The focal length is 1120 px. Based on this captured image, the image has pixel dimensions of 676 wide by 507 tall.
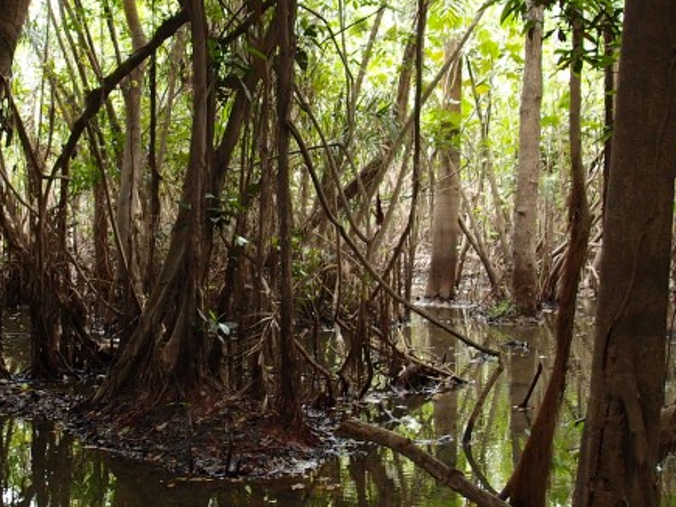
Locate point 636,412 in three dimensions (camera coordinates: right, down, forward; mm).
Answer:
(575, 312, 2272)

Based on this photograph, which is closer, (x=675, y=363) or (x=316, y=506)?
(x=316, y=506)

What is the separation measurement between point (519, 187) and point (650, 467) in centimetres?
984

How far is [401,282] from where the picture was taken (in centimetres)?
1051

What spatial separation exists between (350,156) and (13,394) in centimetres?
275

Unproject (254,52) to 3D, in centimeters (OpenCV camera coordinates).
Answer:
(-41, -98, 550)

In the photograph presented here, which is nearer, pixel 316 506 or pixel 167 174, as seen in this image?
pixel 316 506

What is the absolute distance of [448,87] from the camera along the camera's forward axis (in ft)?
39.8

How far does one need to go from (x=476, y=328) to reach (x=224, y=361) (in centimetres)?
569

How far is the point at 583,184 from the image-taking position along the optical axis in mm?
3040

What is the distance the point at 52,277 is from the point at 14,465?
2136mm

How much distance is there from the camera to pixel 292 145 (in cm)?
915

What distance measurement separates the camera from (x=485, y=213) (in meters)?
18.7

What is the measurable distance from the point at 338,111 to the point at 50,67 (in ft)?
7.75

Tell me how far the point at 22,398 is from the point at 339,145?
2.54 m

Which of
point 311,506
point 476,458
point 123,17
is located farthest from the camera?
point 123,17

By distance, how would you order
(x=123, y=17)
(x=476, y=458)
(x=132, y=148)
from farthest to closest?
(x=123, y=17)
(x=132, y=148)
(x=476, y=458)

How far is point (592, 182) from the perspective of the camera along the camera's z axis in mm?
5283

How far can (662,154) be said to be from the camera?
89.1 inches

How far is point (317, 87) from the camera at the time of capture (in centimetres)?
854

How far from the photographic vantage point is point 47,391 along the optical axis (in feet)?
22.6

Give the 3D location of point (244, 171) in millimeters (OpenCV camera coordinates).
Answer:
(-480, -417, 5736)

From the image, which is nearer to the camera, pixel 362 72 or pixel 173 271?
pixel 173 271
